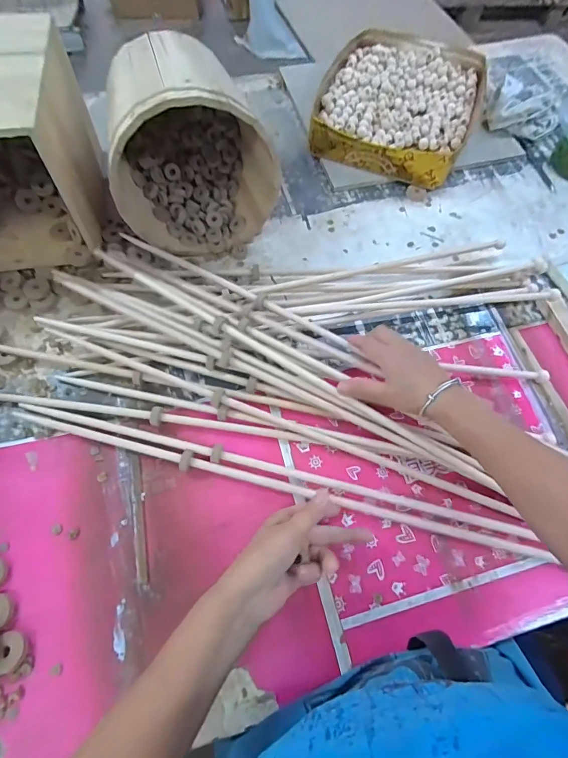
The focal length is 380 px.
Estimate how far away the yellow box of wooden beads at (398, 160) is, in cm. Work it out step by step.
Opposite edges: (321, 81), (474, 127)
True span ≈ 32.1 cm
Span in the image = sqrt((474 - 321)^2 + (127 - 81)^2) = 160 px
Depth = focal length * true span / span in the image = 380 * 32.1 / 160 = 76.2 cm
